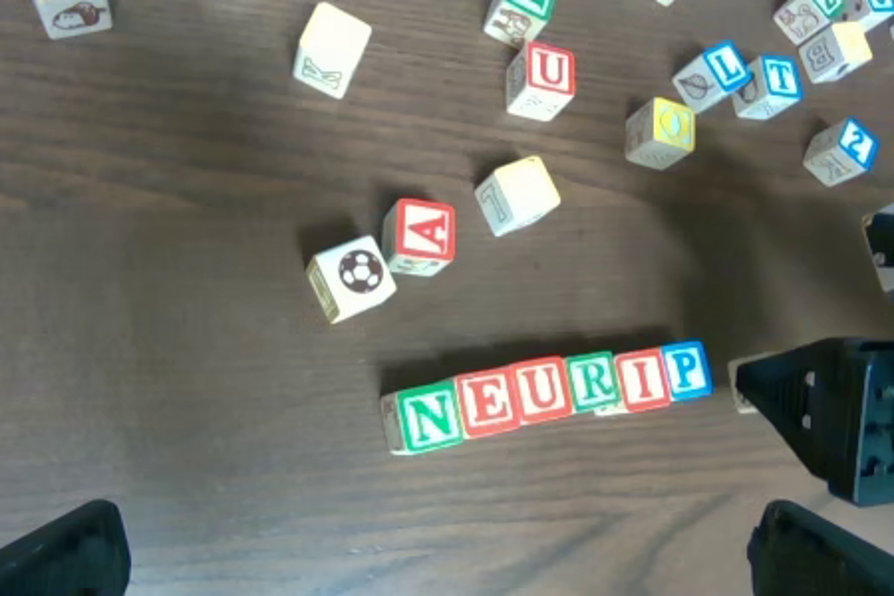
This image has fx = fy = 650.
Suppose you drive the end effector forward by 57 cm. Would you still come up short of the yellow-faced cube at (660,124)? no
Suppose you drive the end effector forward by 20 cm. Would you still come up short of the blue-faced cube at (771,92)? yes
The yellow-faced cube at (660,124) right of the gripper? yes
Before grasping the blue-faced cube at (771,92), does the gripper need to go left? no
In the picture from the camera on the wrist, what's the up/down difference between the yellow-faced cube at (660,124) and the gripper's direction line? 0.3 cm up relative to the gripper axis.
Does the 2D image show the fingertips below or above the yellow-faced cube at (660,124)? The fingertips appear below the yellow-faced cube at (660,124) in the 2D image.
